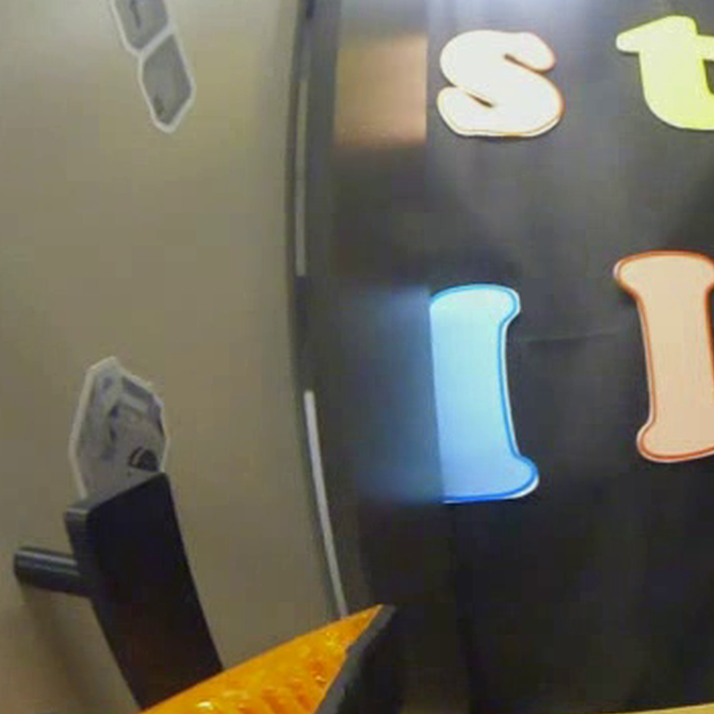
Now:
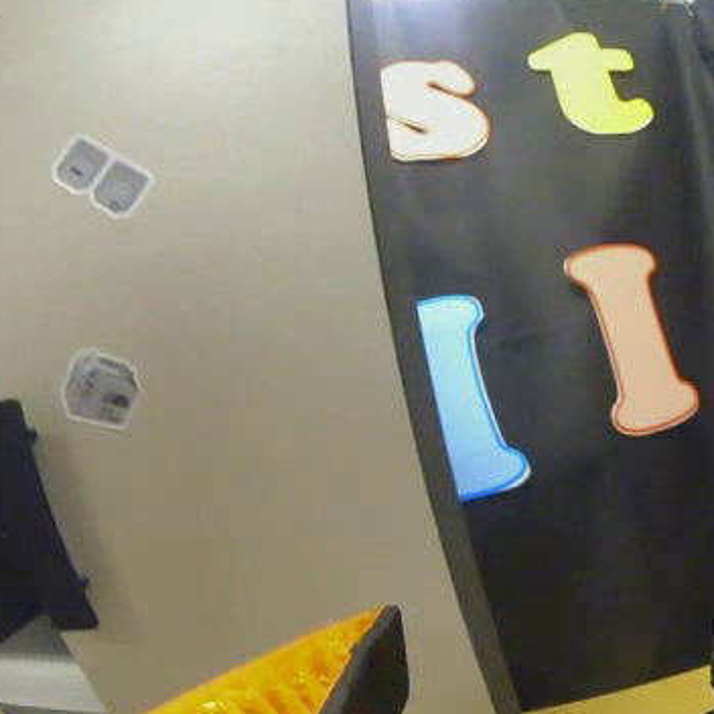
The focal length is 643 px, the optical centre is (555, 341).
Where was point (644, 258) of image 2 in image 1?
[707, 271]
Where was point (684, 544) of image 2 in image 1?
[689, 580]
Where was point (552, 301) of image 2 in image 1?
[597, 305]
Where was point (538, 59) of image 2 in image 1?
[627, 40]
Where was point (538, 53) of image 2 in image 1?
[628, 34]
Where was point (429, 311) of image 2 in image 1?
[451, 299]
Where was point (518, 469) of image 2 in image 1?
[525, 479]
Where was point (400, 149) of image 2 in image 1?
[460, 121]
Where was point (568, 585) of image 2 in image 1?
[556, 603]
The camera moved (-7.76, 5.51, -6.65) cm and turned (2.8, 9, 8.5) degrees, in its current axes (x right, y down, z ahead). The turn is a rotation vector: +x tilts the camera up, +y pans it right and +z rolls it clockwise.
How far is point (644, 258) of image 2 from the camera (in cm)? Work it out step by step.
Same point in image 1: (707, 271)
Lens distortion: too large to triangulate
Depth by eye ≈ 97.1 cm
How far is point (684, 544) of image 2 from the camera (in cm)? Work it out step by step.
Same point in image 1: (689, 580)
Lens distortion: too large to triangulate
Depth by eye ≈ 90.2 cm
